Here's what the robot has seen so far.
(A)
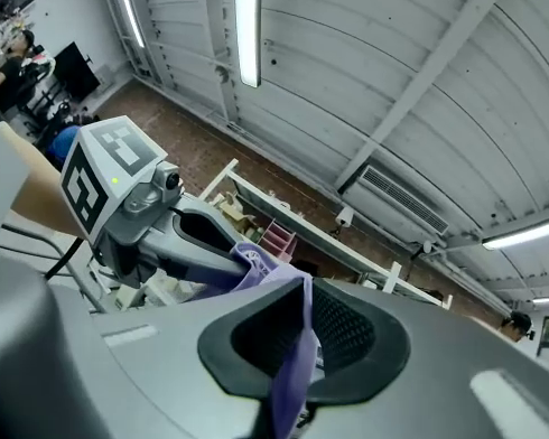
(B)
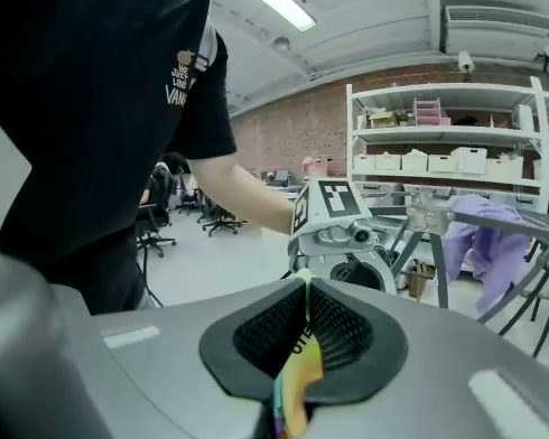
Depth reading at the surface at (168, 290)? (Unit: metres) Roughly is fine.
~1.4m
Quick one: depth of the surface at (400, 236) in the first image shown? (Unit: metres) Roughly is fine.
~2.0m
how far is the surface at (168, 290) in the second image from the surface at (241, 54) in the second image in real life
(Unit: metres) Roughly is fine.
~3.2m
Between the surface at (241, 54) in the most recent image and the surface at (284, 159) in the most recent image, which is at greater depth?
the surface at (284, 159) in the most recent image
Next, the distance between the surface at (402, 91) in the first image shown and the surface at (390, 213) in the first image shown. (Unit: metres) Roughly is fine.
~1.3m
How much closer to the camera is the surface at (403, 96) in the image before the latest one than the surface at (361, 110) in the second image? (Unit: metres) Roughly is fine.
1.1m
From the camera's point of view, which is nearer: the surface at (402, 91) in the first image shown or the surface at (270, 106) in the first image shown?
the surface at (402, 91) in the first image shown
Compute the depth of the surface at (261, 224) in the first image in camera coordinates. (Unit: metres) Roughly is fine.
~2.1m
